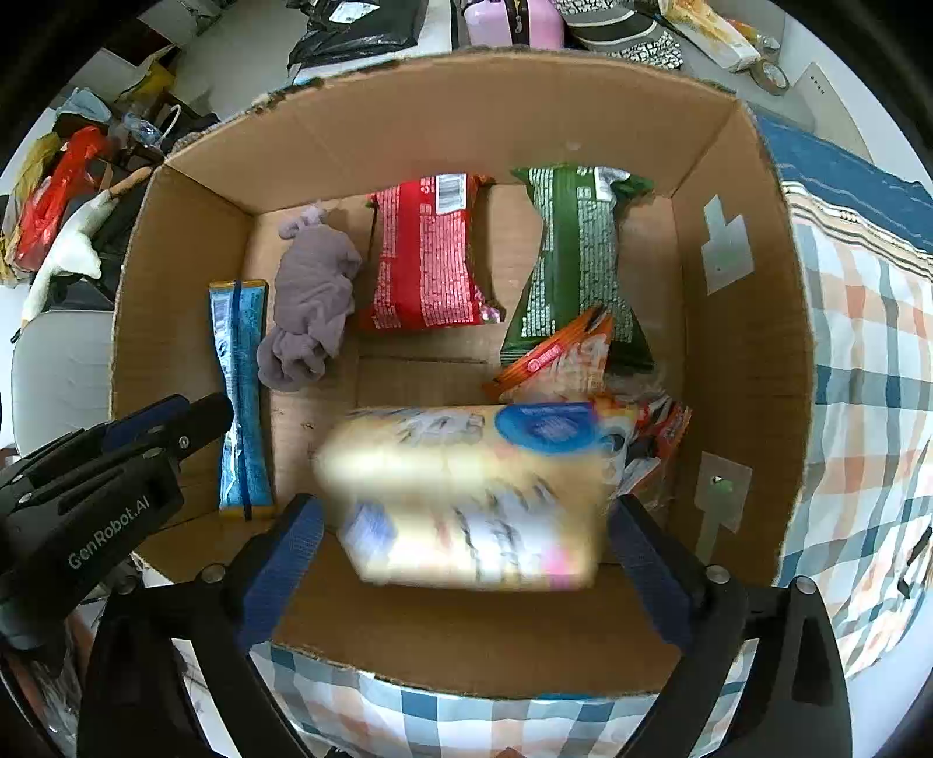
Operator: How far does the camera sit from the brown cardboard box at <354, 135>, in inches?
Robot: 6.4 in.
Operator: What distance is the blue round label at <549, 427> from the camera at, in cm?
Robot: 12.3 cm.
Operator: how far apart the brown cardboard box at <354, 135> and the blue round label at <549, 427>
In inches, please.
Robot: 7.5 in.
